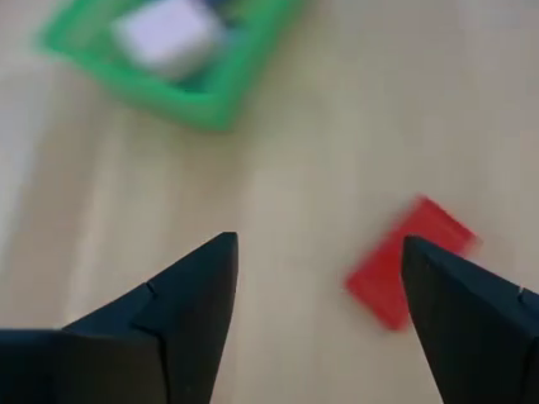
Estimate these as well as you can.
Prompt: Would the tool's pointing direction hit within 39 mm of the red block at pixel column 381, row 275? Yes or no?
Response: no

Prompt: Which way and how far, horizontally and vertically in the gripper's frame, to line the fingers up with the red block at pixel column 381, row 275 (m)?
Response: 0.038 m right, 0.055 m down

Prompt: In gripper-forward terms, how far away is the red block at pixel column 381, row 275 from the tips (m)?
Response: 0.074 m

